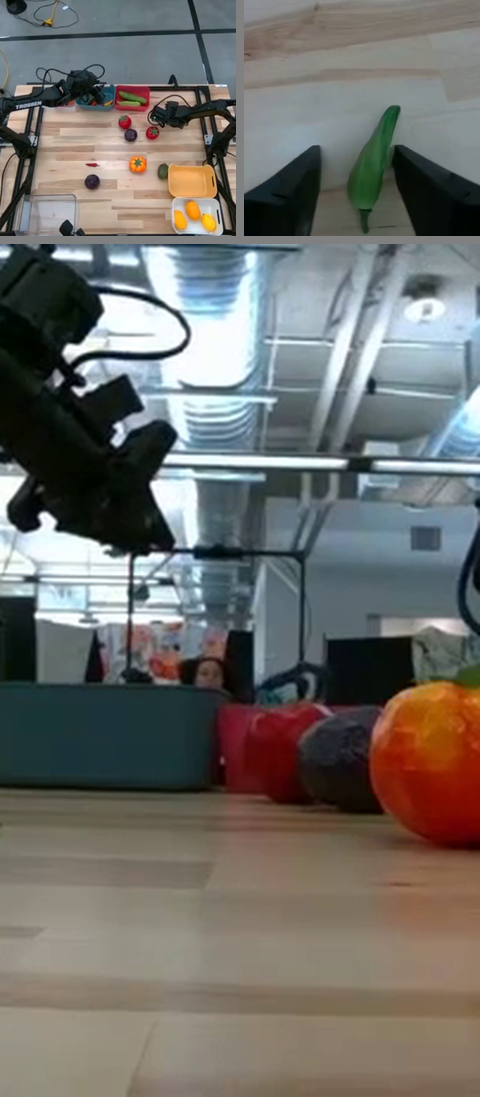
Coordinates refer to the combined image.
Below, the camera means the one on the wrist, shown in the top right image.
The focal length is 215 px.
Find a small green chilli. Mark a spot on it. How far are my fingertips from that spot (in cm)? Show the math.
Where the fingertips would meet: pixel (357, 155), depth ~ 10.9 cm
Small green chilli: pixel (374, 160), depth ~ 10.2 cm
Ahead = object depth - fingertip depth = 10.2 - 10.9 = -0.7 cm
Right of the fingertips ~ 0.7 cm
Down from the fingertips ~ 0.1 cm
Distance = sqrt(ahead**2 + right**2 + down**2) = sqrt((-0.7)**2 + 0.7**2 + 0.1**2) = 1.0 cm
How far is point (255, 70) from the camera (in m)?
0.127
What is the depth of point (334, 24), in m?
0.131
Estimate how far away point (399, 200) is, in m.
0.107
